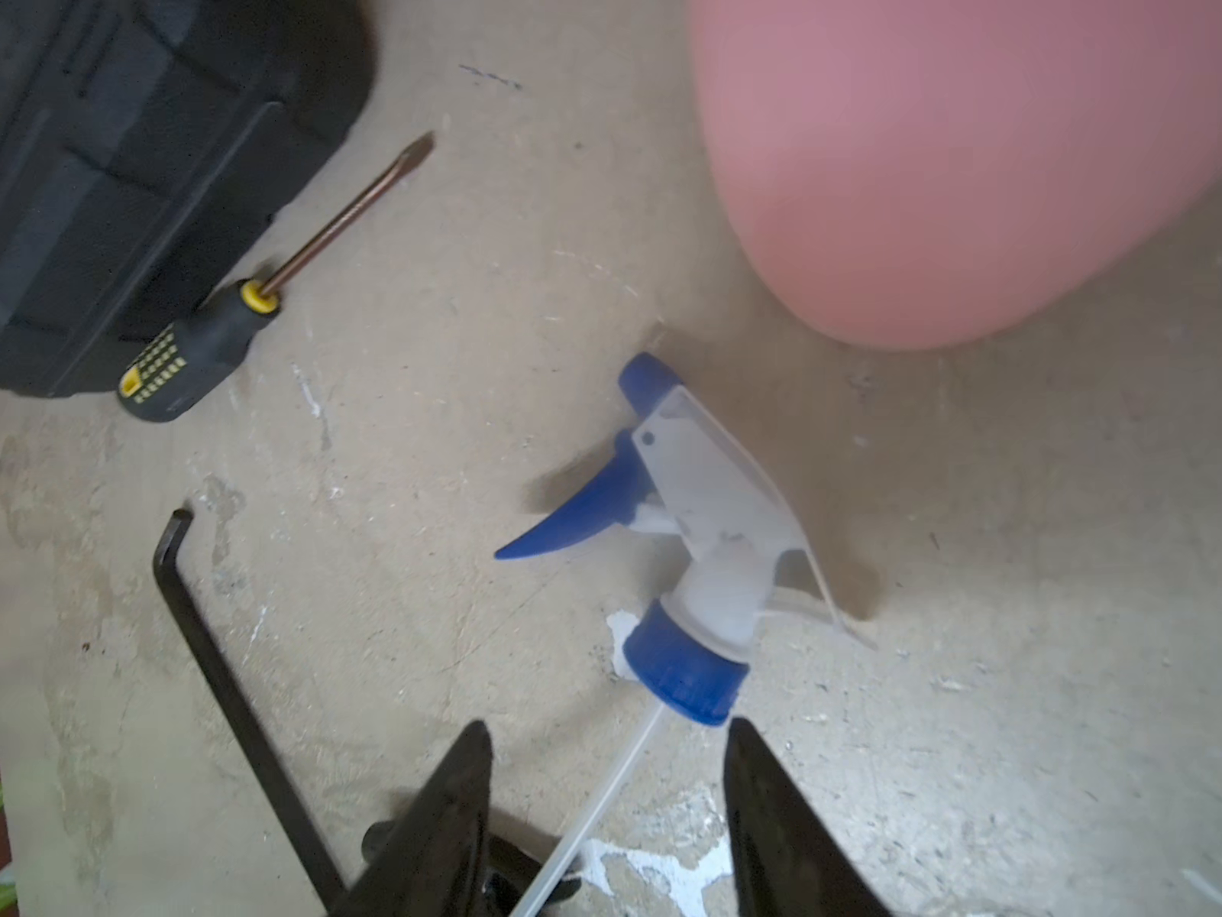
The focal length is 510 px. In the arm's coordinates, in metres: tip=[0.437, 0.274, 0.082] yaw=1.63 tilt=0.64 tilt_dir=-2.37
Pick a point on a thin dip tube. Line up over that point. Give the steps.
Thin dip tube: at (610, 787)
Spot straight below the gripper: (666, 682)
Gap right in the picture ≈ -0.029 m
Gap up in the picture ≈ -0.046 m
Picture right, in the arm's axes = (cos(yaw), sin(yaw)) = (cos(1.63), sin(1.63)) = (-0.059, 0.998)
Picture up, in the arm's axes = (-sin(yaw), cos(yaw)) = (-0.998, -0.059)
Move = gap right · picture right + gap up · picture up = -0.029 · (-0.059, 0.998) + (-0.046) · (-0.998, -0.059) = (0.048, -0.026) m
New position = tip + move = (0.437, 0.274) + (0.048, -0.026) = (0.485, 0.248) m
Distance to move = √(0.048² + (-0.026)²) = 0.055 m
Lined up before the move (within 0.02 m)? 0.055 ≥ 0.02, so no
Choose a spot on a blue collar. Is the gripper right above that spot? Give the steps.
Blue collar: at (683, 675)
Spot straight below the gripper: (666, 682)
Gap right in the picture ≈ 0.004 m
Gap up in the picture ≈ 0.003 m
Picture right, in the arm's axes = (cos(yaw), sin(yaw)) = (cos(1.63), sin(1.63)) = (-0.059, 0.998)
Picture up, in the arm's axes = (-sin(yaw), cos(yaw)) = (-0.998, -0.059)
Move = gap right · picture right + gap up · picture up = 0.004 · (-0.059, 0.998) + 0.003 · (-0.998, -0.059) = (-0.003, 0.004) m
New position = tip + move = (0.437, 0.274) + (-0.003, 0.004) = (0.434, 0.278) m
Distance to move = √((-0.003)² + 0.004²) = 0.005 m
Lined up (within 0.02 m)? 0.005 < 0.02, so yes
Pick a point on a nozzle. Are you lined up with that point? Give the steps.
Nozzle: at (699, 516)
Spot straight below the gripper: (666, 682)
Gap right in the picture ≈ 0.005 m
Gap up in the picture ≈ 0.038 m
Picture right, in the arm's axes = (cos(yaw), sin(yaw)) = (cos(1.63), sin(1.63)) = (-0.059, 0.998)
Picture up, in the arm's axes = (-sin(yaw), cos(yaw)) = (-0.998, -0.059)
Move = gap right · picture right + gap up · picture up = 0.005 · (-0.059, 0.998) + 0.038 · (-0.998, -0.059) = (-0.038, 0.003) m
New position = tip + move = (0.437, 0.274) + (-0.038, 0.003) = (0.399, 0.277) m
Distance to move = √((-0.038)² + 0.003²) = 0.038 m
Lined up (within 0.02 m)? 0.038 ≥ 0.02, so no
